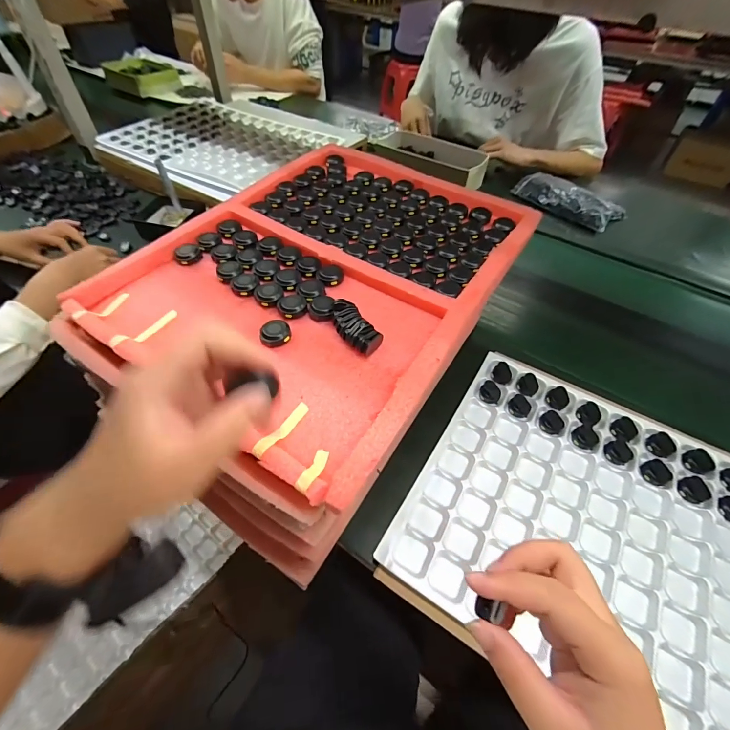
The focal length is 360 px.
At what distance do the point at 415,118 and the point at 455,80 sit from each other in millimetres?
195

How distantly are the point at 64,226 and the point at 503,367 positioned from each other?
0.835 m

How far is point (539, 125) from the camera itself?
1057mm

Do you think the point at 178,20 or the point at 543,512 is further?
the point at 178,20

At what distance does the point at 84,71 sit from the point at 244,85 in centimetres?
63.0

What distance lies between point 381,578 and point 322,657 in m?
0.176

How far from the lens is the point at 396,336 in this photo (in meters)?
0.371

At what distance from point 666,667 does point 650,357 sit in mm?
582

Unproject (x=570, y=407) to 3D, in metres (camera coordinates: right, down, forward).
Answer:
(0.301, 0.062, 0.531)

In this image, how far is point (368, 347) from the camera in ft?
1.151

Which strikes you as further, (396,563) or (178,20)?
(178,20)

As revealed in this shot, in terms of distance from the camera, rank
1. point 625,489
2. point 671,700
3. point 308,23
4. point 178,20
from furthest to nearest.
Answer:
point 178,20 → point 308,23 → point 625,489 → point 671,700

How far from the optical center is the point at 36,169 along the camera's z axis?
34.76 inches

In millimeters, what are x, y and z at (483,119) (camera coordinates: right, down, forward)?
(365, -754, 1115)

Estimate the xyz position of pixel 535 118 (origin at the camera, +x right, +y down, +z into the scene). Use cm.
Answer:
(49.4, -71.5, 105.1)

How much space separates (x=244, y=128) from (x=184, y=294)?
77.0 cm

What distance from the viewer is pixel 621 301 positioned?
0.912m

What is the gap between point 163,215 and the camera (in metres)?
0.795

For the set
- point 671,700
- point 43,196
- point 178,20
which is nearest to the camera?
point 671,700

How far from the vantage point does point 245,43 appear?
135.6cm

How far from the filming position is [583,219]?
2.824ft

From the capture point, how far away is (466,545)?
16.48 inches

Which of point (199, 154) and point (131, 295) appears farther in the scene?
point (199, 154)
